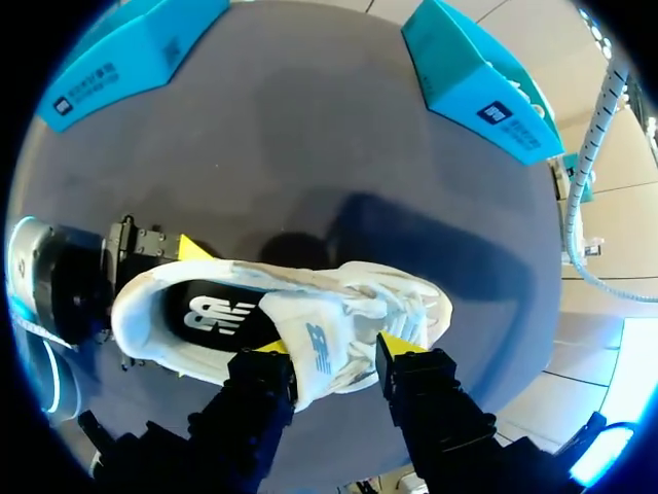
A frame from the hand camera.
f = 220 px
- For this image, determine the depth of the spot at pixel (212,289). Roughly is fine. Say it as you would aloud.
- Fifteen centimetres.
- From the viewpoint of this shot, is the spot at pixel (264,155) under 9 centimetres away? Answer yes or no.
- No.
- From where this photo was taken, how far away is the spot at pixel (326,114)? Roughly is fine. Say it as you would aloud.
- Twenty-three centimetres.
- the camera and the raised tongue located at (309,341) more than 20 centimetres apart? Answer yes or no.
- No.
